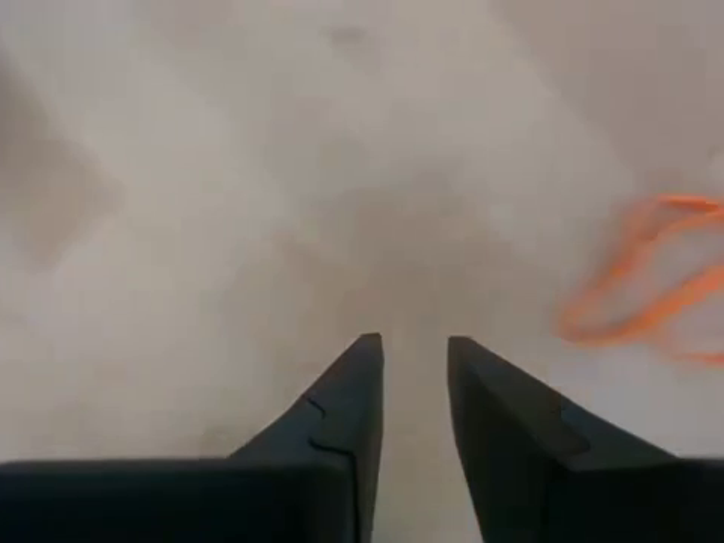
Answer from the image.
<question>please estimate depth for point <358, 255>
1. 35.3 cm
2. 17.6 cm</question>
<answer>2</answer>
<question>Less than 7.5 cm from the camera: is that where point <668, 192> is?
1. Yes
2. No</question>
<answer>2</answer>
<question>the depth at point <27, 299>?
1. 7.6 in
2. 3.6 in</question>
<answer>1</answer>
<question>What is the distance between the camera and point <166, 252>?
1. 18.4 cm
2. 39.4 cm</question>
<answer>1</answer>
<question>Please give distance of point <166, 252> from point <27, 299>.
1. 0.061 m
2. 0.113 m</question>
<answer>1</answer>
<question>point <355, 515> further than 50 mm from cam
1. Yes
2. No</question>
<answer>1</answer>
